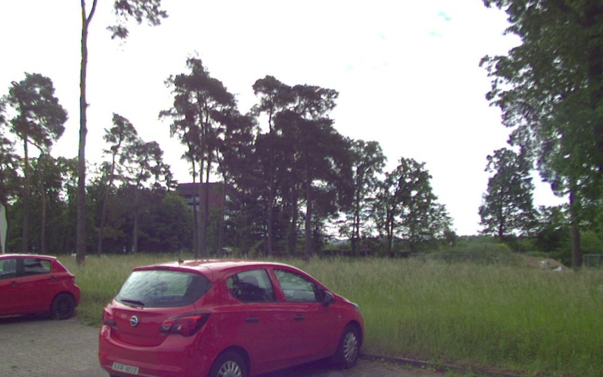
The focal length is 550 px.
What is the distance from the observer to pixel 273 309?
5907mm

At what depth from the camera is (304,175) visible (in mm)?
61477

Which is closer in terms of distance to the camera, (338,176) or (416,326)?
(416,326)

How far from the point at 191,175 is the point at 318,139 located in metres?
13.9

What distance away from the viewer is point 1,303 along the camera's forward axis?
10574mm

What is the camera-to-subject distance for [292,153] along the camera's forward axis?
206 feet

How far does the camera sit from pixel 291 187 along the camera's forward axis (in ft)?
185

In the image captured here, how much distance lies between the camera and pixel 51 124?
46.5 m

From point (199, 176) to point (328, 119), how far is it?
15.8m

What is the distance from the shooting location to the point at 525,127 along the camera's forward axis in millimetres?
47412

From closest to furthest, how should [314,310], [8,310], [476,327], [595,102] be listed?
[314,310]
[476,327]
[8,310]
[595,102]

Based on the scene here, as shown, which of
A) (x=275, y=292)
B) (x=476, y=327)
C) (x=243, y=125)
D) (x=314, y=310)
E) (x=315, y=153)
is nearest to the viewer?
(x=275, y=292)

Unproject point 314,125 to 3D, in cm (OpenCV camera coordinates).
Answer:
(107, -597, 5522)

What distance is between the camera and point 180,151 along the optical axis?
57275mm

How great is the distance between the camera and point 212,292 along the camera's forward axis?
5.35 metres

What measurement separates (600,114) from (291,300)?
21567 mm

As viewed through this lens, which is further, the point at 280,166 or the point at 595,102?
the point at 280,166

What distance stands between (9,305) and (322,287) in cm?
751

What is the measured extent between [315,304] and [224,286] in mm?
1599

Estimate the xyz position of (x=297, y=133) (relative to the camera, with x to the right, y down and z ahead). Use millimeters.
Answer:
(-565, -5294, 55297)

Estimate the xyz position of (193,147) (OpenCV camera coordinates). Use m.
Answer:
(-10.86, -3.97, 54.50)

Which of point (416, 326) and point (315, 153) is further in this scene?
point (315, 153)

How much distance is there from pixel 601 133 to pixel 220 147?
37187 mm
